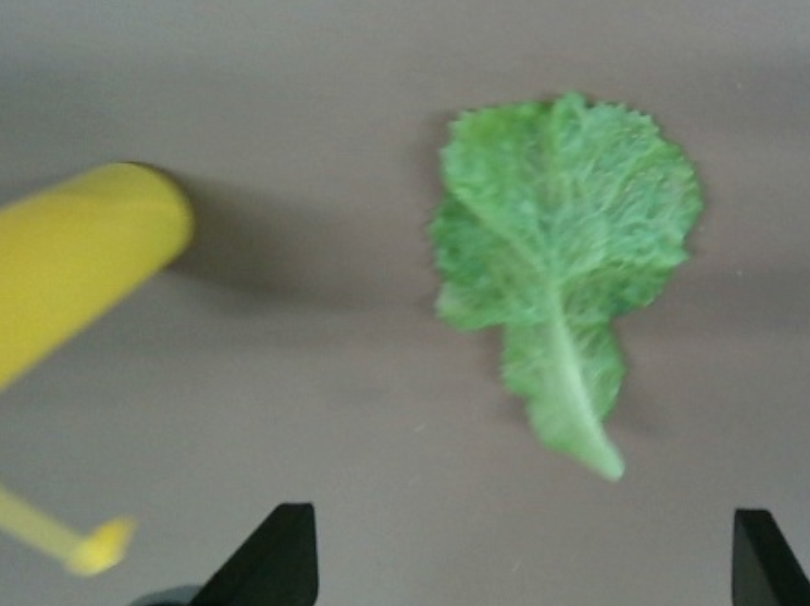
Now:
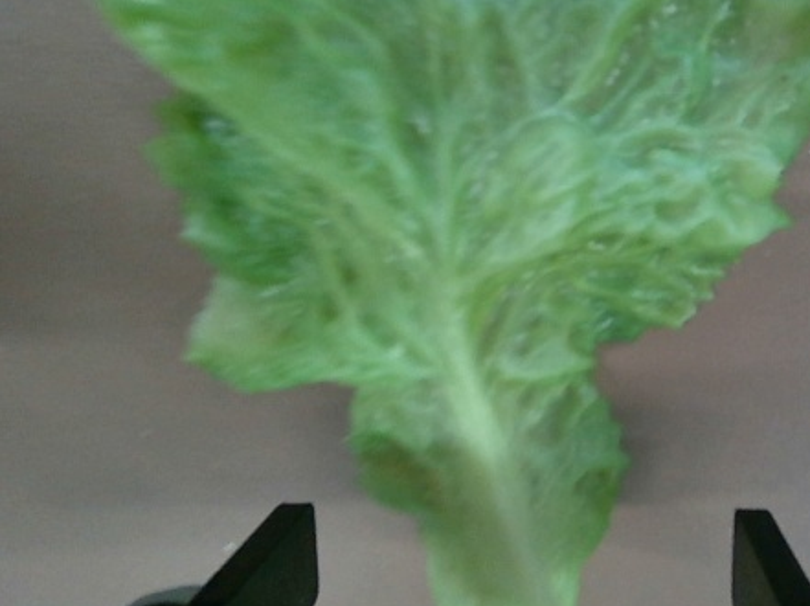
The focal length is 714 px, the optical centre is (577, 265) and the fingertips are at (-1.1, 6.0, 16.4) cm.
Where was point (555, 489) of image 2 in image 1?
[592, 377]
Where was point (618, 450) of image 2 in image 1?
[619, 364]
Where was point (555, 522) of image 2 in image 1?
[593, 391]
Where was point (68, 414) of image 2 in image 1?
[358, 350]
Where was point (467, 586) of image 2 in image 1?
[553, 420]
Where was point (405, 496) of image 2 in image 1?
[527, 378]
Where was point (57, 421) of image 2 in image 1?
[352, 354]
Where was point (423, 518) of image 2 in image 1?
[534, 387]
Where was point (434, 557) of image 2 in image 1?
[537, 406]
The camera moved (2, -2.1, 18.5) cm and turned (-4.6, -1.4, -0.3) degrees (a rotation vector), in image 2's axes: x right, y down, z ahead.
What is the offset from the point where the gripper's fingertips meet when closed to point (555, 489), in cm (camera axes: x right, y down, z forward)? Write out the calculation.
Same point in image 1: (592, 377)
Lens distortion: small
With the camera's turn undone = (592, 377) rotated by (4.6, 1.4, 0.3) degrees = (609, 319)
Parallax in y = 319 - 489 = -170 px
Pixels from centre = 319 - 265 = 54 px
Depth = (focal length × move down - pixels from centre × move ahead) / parallax = (714 × (-2.1) - 54 × 18.5) / (-170) = (-1499.4 - 999) / (-170) = -2498.4 / (-170) = 14.7 cm
Right of the camera = (x - centre x) × depth / focal length = (555 - 577) × 14.7 / 714 = -0.5 cm
Down from the camera = (y - centre y) × depth / focal length = (489 - 265) × 14.7 / 714 = 4.6 cm
From the fingertips = (right, down, depth) - fingertips = (-0.5, 4.6, 14.7) - (-1.1, 6.0, 16.4) = (0.6, -1.4, -1.7) cm
If I closed now, would that point be between the fingertips? maybe
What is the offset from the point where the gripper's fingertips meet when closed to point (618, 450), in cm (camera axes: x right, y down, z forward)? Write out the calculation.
Same point in image 1: (619, 364)
Lens distortion: small
With the camera's turn undone = (619, 364) rotated by (4.6, 1.4, 0.3) degrees = (636, 306)
Parallax in y = 306 - 450 = -144 px
Pixels from centre = 306 - 265 = 41 px
Depth = (focal length × move down - pixels from centre × move ahead) / parallax = (714 × (-2.1) - 41 × 18.5) / (-144) = (-1499.4 - 758.5) / (-144) = -2257.9 / (-144) = 15.7 cm
Right of the camera = (x - centre x) × depth / focal length = (618 - 577) × 15.7 / 714 = 0.9 cm
Down from the camera = (y - centre y) × depth / focal length = (450 - 265) × 15.7 / 714 = 4.1 cm
From the fingertips = (right, down, depth) - fingertips = (0.9, 4.1, 15.7) - (-1.1, 6.0, 16.4) = (2.0, -1.9, -0.7) cm
If I closed now, would that point be between the fingertips? no
